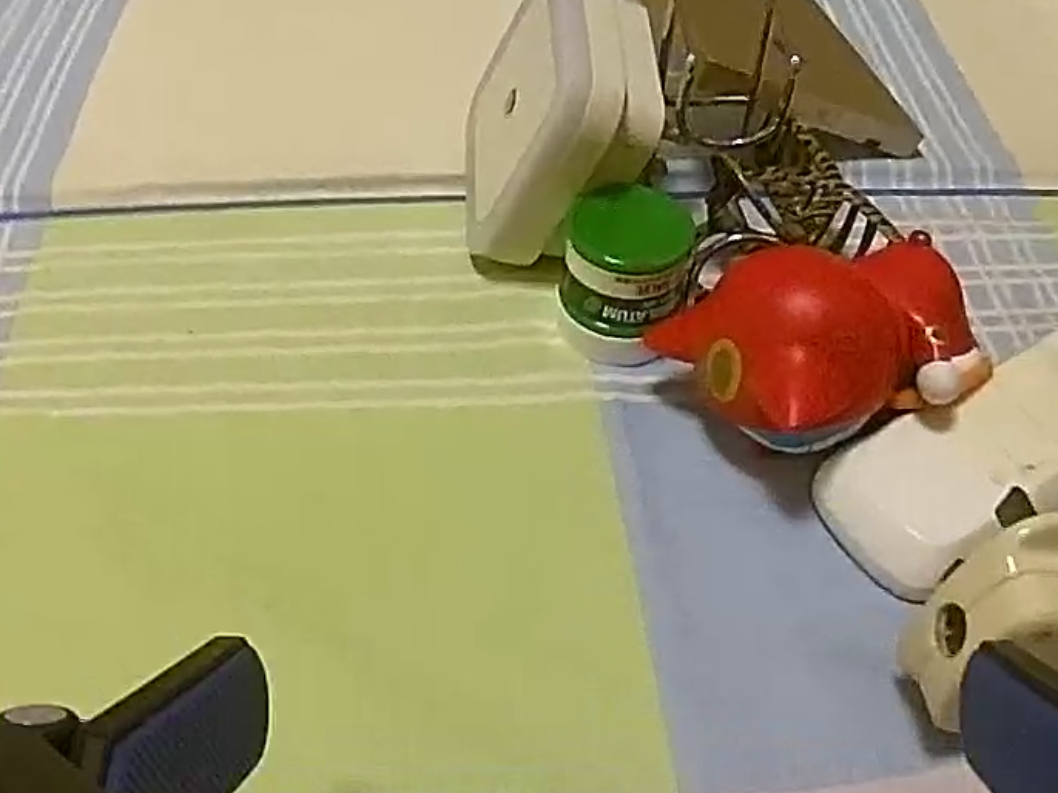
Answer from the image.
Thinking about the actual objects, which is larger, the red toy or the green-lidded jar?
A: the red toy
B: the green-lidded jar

A

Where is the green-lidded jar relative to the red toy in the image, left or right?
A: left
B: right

A

